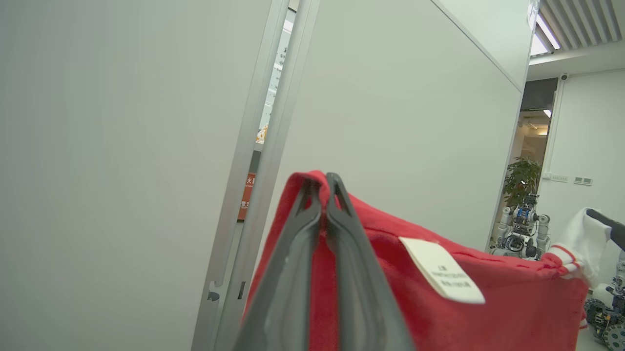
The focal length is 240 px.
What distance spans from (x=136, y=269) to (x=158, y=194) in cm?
12.2

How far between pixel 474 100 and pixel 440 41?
9.76 inches

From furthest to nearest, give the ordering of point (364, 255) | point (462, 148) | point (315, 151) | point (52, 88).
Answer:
point (462, 148) → point (315, 151) → point (52, 88) → point (364, 255)

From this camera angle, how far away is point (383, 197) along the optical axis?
1.977 feet

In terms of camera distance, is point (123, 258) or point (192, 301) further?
point (192, 301)

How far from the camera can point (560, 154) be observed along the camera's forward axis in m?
2.920

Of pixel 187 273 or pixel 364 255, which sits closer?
pixel 364 255

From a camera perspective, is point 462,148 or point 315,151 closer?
point 315,151

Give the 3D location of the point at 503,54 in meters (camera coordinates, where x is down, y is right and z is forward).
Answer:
(-0.407, 0.687, 0.829)

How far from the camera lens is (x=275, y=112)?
43.9 cm

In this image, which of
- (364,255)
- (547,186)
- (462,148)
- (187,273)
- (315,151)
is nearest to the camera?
(364,255)

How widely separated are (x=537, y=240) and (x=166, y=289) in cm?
302.7

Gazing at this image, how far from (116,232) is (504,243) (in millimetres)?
2972

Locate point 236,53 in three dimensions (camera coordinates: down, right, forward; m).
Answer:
(-0.191, -0.126, 0.394)

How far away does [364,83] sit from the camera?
20.85 inches

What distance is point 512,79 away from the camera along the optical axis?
2.897 ft

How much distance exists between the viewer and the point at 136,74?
1.090ft

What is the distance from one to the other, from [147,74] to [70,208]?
0.215 m

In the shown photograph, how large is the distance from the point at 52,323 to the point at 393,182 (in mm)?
681

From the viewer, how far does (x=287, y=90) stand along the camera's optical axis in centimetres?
44.4

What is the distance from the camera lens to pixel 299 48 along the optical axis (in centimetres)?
44.1

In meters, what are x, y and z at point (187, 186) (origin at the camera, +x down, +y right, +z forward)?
(0.031, -0.201, 0.383)

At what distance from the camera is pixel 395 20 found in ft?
1.817
